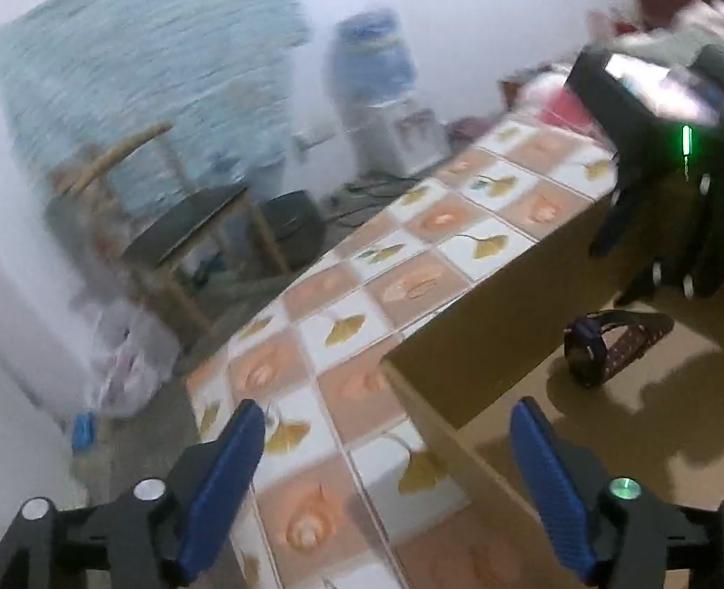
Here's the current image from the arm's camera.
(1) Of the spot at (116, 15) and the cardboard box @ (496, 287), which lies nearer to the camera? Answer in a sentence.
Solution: Between the spot at (116, 15) and the cardboard box @ (496, 287), the one closer to the camera is the cardboard box @ (496, 287).
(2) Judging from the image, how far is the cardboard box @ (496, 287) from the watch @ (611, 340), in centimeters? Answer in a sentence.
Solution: The distance separating the cardboard box @ (496, 287) and the watch @ (611, 340) is roughly 9.6cm.
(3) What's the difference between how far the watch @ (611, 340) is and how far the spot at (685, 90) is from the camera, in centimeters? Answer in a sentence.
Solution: The depth gap between the spot at (685, 90) and the farther watch @ (611, 340) is 10.9cm.
